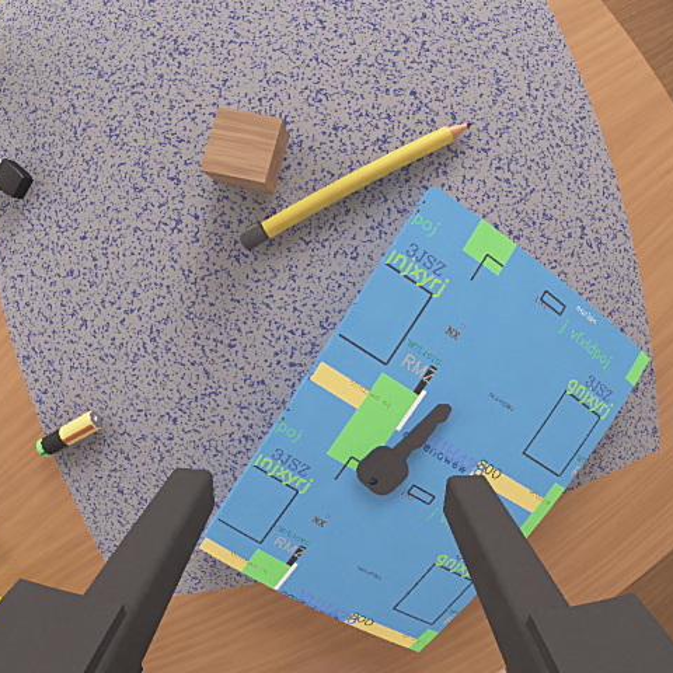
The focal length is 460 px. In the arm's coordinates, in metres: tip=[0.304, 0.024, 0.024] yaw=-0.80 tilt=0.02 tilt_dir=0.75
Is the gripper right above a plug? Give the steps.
Plug: at (9, 177)
Going straight down, the gripper lands at: (331, 411)
Gap right in the picture: about -0.170 m
Gap up in the picture: about 0.112 m
Picture right, in the arm's axes = (cos(yaw), sin(yaw)) = (cos(-0.80), sin(-0.80)) = (0.697, -0.717)
Picture up, in the arm's axes = (-sin(yaw), cos(yaw)) = (0.717, 0.697)
Move = gap right * picture right + gap up * picture up = -0.170 * (0.697, -0.717) + 0.112 * (0.717, 0.697) = (-0.038, 0.200) m
New position = tip + move = (0.304, 0.024) + (-0.038, 0.200) = (0.266, 0.224) m
Length of the move = sqrt((-0.038)^2 + 0.200^2) = 0.204 m
Lined up (within 0.02 m)? 0.204 >= 0.02, so no
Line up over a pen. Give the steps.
Pen: at (349, 185)
Going straight down, the gripper lands at: (331, 411)
Gap right in the picture: about 0.006 m
Gap up in the picture: about 0.098 m
Picture right, in the arm's axes = (cos(yaw), sin(yaw)) = (cos(-0.80), sin(-0.80)) = (0.697, -0.717)
Picture up, in the arm's axes = (-sin(yaw), cos(yaw)) = (0.717, 0.697)
Move = gap right * picture right + gap up * picture up = 0.006 * (0.697, -0.717) + 0.098 * (0.717, 0.697) = (0.074, 0.064) m
New position = tip + move = (0.304, 0.024) + (0.074, 0.064) = (0.378, 0.088) m
Length of the move = sqrt(0.074^2 + 0.064^2) = 0.098 m
Lined up before moving (within 0.02 m)? 0.098 >= 0.02, so no
